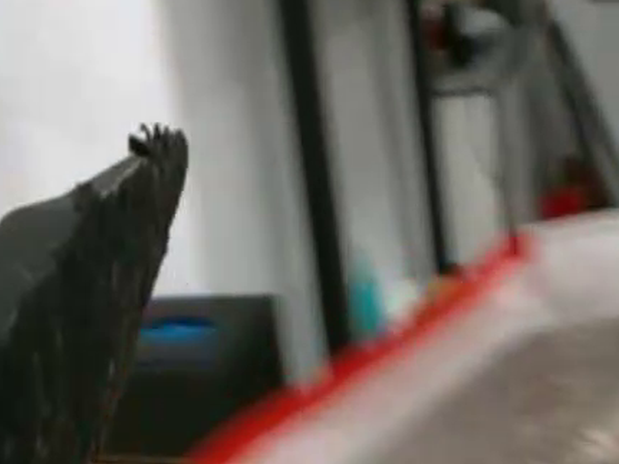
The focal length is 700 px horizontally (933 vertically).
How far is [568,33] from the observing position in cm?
277.1

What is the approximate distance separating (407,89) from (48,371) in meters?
1.359

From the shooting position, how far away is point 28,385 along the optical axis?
0.284ft

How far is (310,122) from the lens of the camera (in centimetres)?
87.1

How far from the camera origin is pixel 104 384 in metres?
0.102

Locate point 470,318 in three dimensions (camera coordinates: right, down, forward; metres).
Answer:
(0.047, 0.019, 0.203)

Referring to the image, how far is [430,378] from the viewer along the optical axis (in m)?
0.196

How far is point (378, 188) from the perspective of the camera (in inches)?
52.94

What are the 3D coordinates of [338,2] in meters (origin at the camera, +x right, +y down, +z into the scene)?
(0.052, -0.298, 1.195)

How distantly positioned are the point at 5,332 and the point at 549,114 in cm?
300.3

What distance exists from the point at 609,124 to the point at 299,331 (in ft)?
7.540

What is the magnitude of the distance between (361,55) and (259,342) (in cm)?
63.5

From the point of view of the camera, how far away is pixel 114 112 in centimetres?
83.1

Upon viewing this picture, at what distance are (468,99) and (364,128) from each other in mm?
592

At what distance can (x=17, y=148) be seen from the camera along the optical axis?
2.964ft

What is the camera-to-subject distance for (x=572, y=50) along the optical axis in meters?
2.679

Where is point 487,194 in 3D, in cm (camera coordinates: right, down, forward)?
(48.7, -7.6, 186.0)

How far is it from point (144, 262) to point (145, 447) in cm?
68.0
